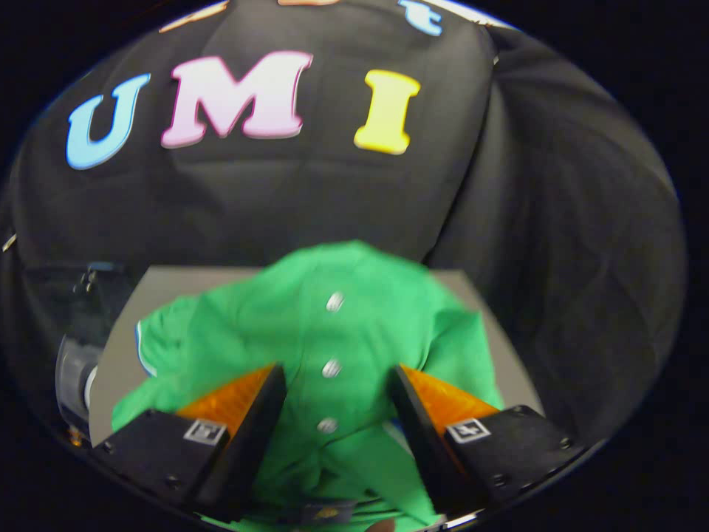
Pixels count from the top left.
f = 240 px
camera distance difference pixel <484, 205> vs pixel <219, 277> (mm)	431
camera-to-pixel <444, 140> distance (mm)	599
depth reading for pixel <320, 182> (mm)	612
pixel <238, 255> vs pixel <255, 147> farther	pixel <238, 255>
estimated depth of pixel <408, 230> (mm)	793
